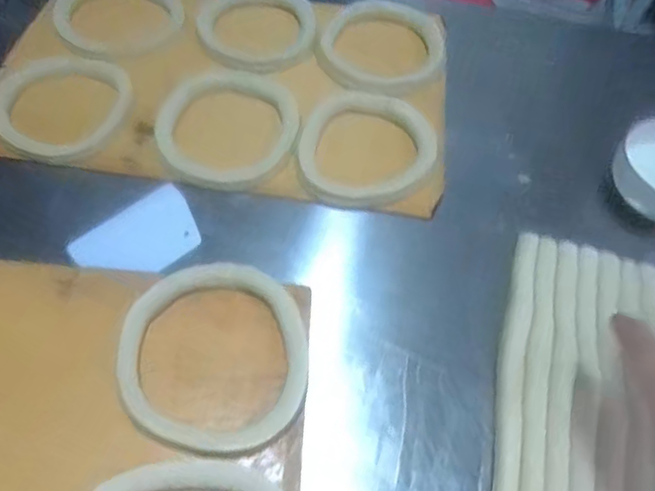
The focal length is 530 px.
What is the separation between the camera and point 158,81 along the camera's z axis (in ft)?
4.040

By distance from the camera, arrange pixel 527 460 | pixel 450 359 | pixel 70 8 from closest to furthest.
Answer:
pixel 527 460 → pixel 450 359 → pixel 70 8

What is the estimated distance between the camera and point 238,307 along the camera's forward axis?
0.623 meters

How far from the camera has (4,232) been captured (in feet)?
2.787

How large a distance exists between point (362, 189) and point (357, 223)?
0.050m

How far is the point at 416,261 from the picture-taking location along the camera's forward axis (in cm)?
72.7

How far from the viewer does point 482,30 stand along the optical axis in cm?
72.0

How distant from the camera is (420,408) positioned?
1.981 feet

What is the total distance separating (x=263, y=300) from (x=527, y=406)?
309mm

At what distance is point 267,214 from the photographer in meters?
0.731

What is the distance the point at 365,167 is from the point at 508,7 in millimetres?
271

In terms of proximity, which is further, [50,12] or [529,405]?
[50,12]

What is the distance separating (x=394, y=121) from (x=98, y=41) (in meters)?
0.749

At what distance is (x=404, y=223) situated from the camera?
749 millimetres

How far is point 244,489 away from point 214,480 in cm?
3.2

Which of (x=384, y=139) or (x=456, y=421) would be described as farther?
(x=384, y=139)

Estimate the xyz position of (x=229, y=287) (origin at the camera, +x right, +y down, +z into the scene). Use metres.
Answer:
(-0.118, 0.050, 0.630)

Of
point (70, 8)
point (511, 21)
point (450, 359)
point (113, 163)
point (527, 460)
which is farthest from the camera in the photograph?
point (70, 8)

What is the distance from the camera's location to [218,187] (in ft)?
2.422

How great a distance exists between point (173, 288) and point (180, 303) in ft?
0.064

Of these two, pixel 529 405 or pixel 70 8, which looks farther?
pixel 70 8

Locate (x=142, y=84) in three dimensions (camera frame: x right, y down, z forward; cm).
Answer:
(-43.7, -38.2, 121.3)

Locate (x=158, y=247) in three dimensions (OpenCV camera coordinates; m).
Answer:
(-0.227, 0.003, 0.693)
